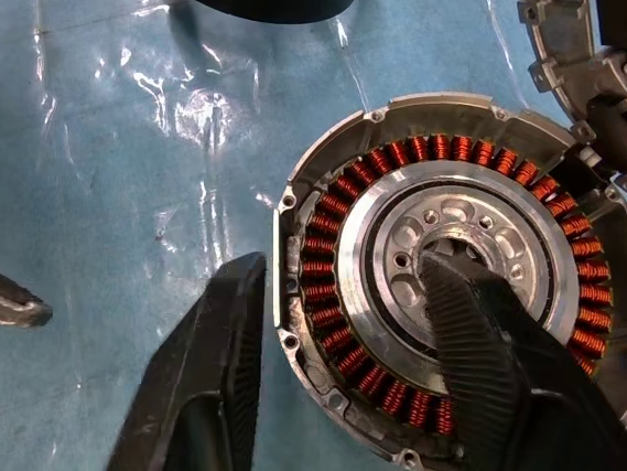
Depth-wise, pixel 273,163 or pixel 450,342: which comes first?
pixel 450,342
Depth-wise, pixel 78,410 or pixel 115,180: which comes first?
pixel 78,410
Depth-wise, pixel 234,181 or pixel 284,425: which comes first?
pixel 284,425
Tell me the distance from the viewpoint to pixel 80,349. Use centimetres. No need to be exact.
13 centimetres
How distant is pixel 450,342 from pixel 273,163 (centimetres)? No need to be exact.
8 centimetres
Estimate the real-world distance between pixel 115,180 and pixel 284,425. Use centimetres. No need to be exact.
10 centimetres
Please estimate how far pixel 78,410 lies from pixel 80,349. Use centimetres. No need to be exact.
2 centimetres
